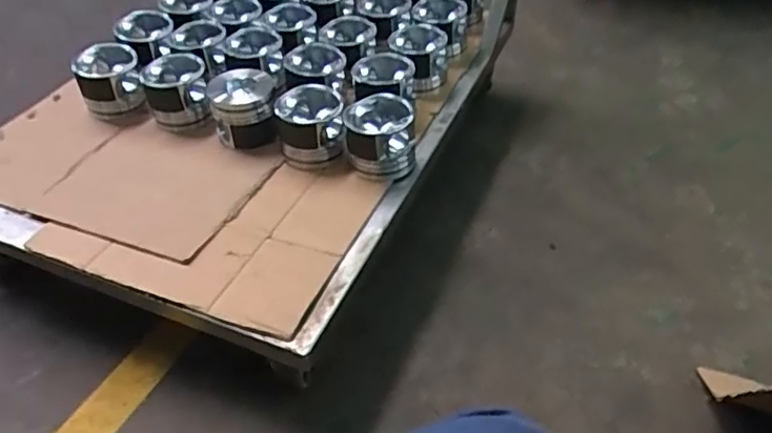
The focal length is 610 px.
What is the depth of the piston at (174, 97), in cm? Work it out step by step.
Edges: (175, 53), (176, 131)
Physical size ~ 14.0 cm
Size in pixels = sqrt((176 - 175)**2 + (131 - 53)**2) = 78 px
Depth = focal length * physical size / size in pixels = 610 * 14.0 / 78 = 109.5 cm
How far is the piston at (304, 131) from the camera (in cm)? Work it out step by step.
Edges: (308, 83), (308, 168)
Physical size ~ 14.5 cm
Size in pixels = 168 - 83 = 85 px
Depth = focal length * physical size / size in pixels = 610 * 14.5 / 85 = 104.1 cm
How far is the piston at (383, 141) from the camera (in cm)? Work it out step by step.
Edges: (378, 93), (379, 179)
Physical size ~ 14.3 cm
Size in pixels = sqrt((379 - 378)**2 + (179 - 93)**2) = 86 px
Depth = focal length * physical size / size in pixels = 610 * 14.3 / 86 = 101.4 cm
